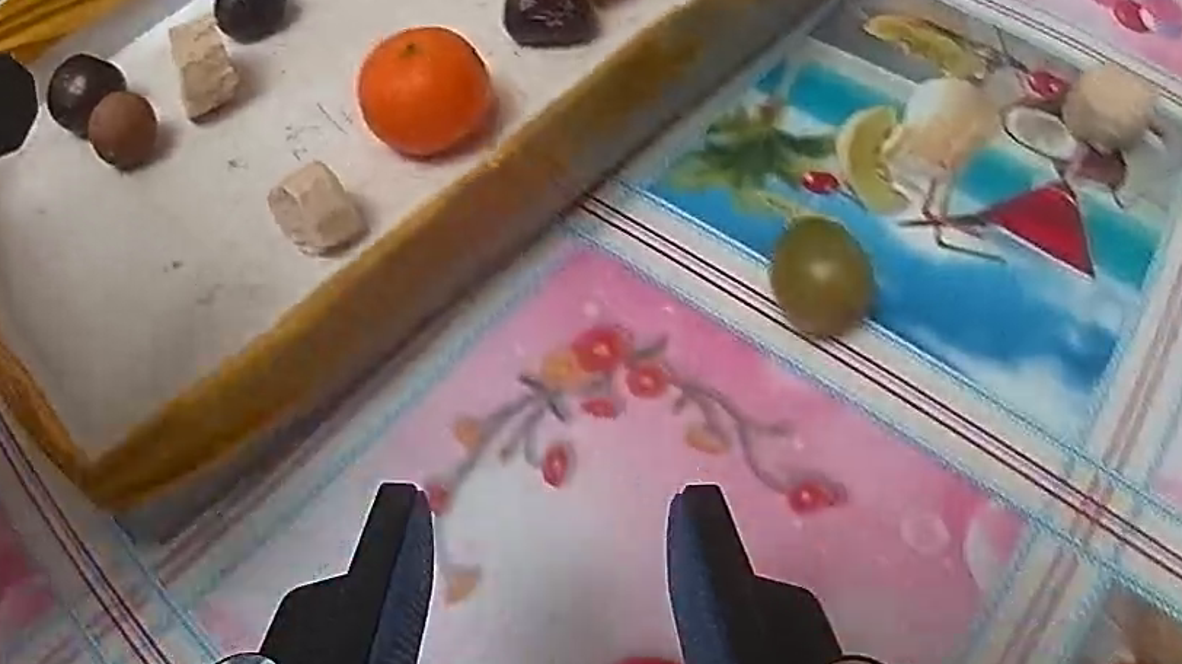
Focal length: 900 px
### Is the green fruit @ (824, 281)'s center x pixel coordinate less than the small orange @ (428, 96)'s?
no

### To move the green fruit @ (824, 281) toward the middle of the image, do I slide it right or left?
left

